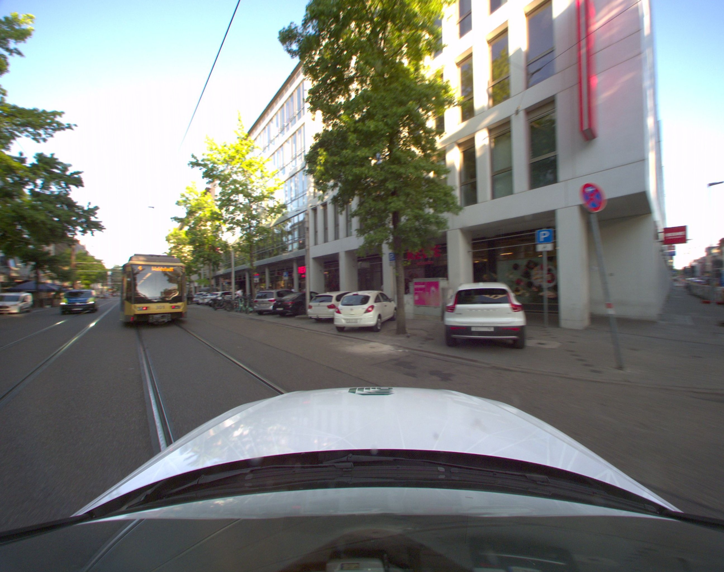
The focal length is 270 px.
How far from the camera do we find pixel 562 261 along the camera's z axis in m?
8.64

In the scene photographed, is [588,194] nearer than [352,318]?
Yes

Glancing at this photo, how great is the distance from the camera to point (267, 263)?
2722cm

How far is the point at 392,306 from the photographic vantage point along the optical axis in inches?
465

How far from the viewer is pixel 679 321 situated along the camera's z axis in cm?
987

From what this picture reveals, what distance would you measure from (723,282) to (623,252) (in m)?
17.6

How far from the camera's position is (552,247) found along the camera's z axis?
8.56 metres

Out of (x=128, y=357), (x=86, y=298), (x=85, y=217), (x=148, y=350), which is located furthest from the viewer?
(x=85, y=217)

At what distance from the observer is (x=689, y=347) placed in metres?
6.14

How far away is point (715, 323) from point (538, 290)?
5353 millimetres

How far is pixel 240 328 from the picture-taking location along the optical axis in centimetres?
1131

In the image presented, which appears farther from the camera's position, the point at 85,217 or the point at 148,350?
the point at 85,217

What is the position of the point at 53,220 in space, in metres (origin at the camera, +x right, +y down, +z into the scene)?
(-29.42, -5.93, 25.41)

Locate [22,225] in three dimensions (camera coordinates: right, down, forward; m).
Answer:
(-27.03, -4.55, 21.27)

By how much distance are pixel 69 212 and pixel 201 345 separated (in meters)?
25.3

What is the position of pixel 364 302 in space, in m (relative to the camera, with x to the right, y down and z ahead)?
(-0.09, 0.67, 9.83)

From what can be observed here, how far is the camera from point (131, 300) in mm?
11378

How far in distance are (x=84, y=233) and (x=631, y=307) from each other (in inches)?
1525

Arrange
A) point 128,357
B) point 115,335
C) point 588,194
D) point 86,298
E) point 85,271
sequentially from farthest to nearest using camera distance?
point 85,271
point 86,298
point 115,335
point 128,357
point 588,194

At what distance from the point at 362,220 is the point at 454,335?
17.7 feet

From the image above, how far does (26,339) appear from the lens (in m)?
9.62

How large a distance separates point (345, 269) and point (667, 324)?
1434 cm
